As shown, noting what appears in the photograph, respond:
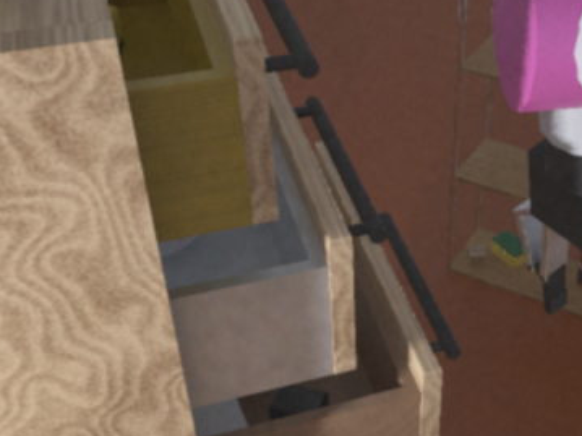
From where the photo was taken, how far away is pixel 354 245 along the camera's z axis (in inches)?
25.89

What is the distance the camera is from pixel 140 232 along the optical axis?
39.4cm

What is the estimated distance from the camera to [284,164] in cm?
53.9

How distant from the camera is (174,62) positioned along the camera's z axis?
562 millimetres

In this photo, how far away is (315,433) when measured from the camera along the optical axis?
1.781ft
